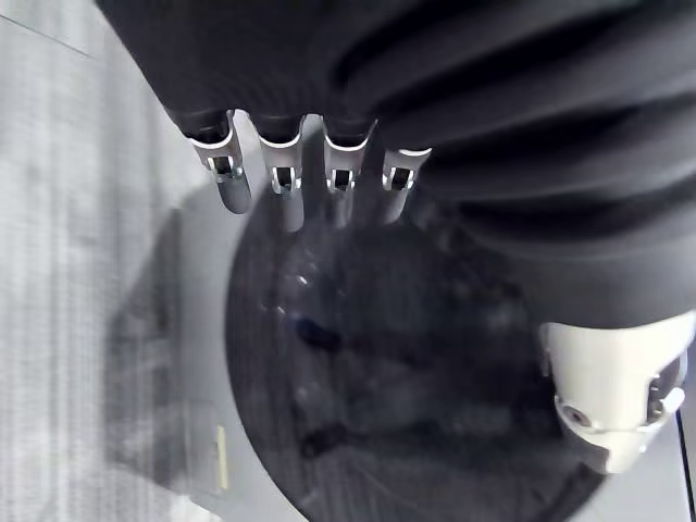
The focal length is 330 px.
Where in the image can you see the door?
(413, 381)

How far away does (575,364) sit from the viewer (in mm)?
167

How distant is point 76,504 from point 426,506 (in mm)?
494

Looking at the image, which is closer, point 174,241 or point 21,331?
point 21,331

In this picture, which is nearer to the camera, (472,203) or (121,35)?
(121,35)

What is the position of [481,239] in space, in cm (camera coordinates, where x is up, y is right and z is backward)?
(0.9, 3.5, -9.3)

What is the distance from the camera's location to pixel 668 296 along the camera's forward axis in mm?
130

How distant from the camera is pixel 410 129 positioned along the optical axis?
65 mm

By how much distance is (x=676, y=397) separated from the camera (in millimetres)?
174

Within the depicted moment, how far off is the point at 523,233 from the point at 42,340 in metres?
0.614

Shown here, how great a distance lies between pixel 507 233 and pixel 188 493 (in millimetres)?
683

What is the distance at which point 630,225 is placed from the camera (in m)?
0.068

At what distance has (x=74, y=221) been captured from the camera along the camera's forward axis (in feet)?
1.668

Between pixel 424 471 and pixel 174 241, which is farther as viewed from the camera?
pixel 174 241

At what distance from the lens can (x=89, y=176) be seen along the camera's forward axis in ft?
1.757

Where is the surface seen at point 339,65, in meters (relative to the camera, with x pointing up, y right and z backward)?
(0.035, -0.003, -0.056)

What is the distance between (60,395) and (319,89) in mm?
601

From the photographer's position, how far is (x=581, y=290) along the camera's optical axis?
0.459ft
